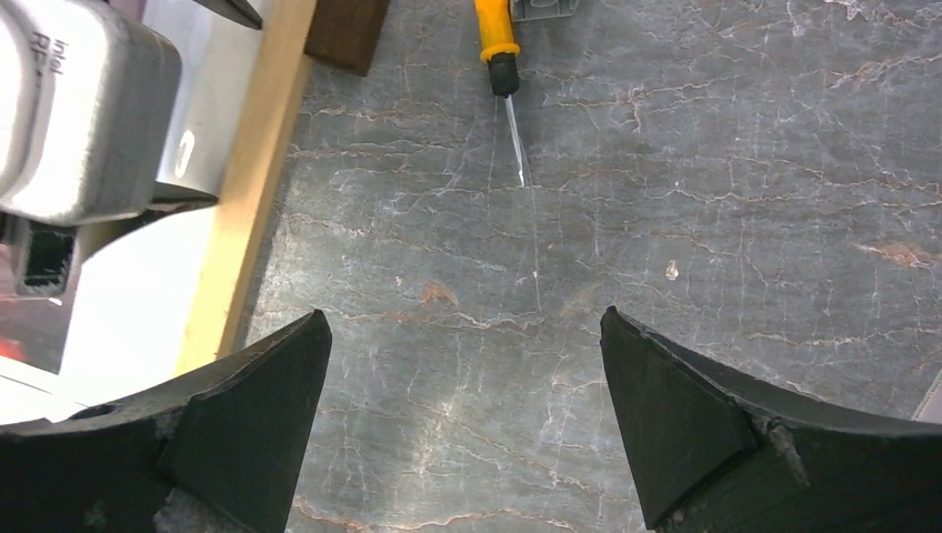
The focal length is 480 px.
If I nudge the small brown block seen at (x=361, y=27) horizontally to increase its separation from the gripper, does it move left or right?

left

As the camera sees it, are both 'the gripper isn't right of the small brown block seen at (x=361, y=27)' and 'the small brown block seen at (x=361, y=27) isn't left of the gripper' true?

no

